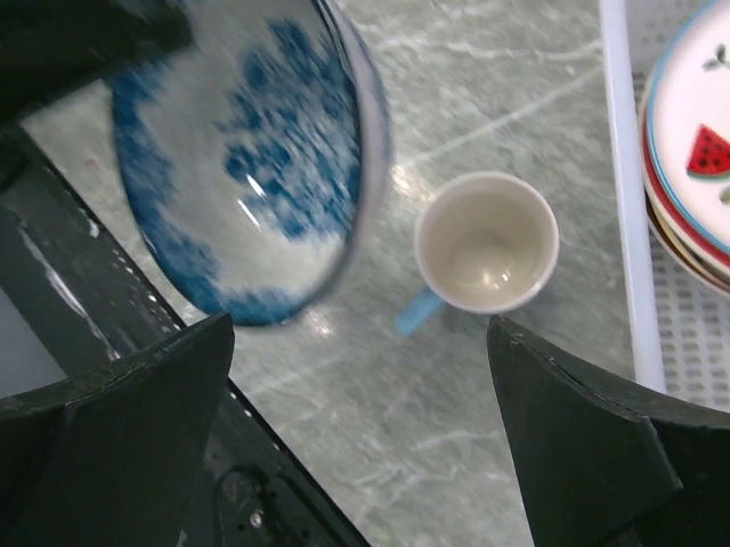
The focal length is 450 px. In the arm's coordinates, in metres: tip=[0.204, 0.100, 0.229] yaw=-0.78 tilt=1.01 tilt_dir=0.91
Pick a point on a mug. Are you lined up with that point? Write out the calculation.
Mug: at (487, 238)
Going straight down, the gripper lands at: (408, 326)
Gap right in the picture ~ 0.051 m
Gap up in the picture ~ 0.068 m
Picture right, in the arm's axes = (cos(yaw), sin(yaw)) = (cos(-0.78), sin(-0.78)) = (0.711, -0.703)
Picture up, in the arm's axes = (-sin(yaw), cos(yaw)) = (0.703, 0.711)
Move = gap right * picture right + gap up * picture up = 0.051 * (0.711, -0.703) + 0.068 * (0.703, 0.711) = (0.084, 0.012) m
New position = tip + move = (0.204, 0.100) + (0.084, 0.012) = (0.288, 0.112) m
Distance to move = sqrt(0.084**2 + 0.012**2) = 0.085 m
Lined up (within 0.02 m)? 0.085 >= 0.02, so no
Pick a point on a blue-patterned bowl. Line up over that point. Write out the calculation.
Blue-patterned bowl: at (254, 143)
Going straight down, the gripper lands at: (408, 326)
Gap right in the picture ~ -0.048 m
Gap up in the picture ~ 0.075 m
Picture right, in the arm's axes = (cos(yaw), sin(yaw)) = (cos(-0.78), sin(-0.78)) = (0.711, -0.703)
Picture up, in the arm's axes = (-sin(yaw), cos(yaw)) = (0.703, 0.711)
Move = gap right * picture right + gap up * picture up = -0.048 * (0.711, -0.703) + 0.075 * (0.703, 0.711) = (0.019, 0.087) m
New position = tip + move = (0.204, 0.100) + (0.019, 0.087) = (0.223, 0.187) m
Distance to move = sqrt(0.019**2 + 0.087**2) = 0.089 m
Lined up before moving (within 0.02 m)? 0.089 >= 0.02, so no
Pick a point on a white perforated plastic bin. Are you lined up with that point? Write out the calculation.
White perforated plastic bin: at (680, 319)
Going straight down, the gripper lands at: (408, 326)
Gap right in the picture ~ 0.186 m
Gap up in the picture ~ 0.004 m
Picture right, in the arm's axes = (cos(yaw), sin(yaw)) = (cos(-0.78), sin(-0.78)) = (0.711, -0.703)
Picture up, in the arm's axes = (-sin(yaw), cos(yaw)) = (0.703, 0.711)
Move = gap right * picture right + gap up * picture up = 0.186 * (0.711, -0.703) + 0.004 * (0.703, 0.711) = (0.135, -0.128) m
New position = tip + move = (0.204, 0.100) + (0.135, -0.128) = (0.339, -0.028) m
Distance to move = sqrt(0.135**2 + (-0.128)**2) = 0.186 m
Lined up (within 0.02 m)? 0.186 >= 0.02, so no
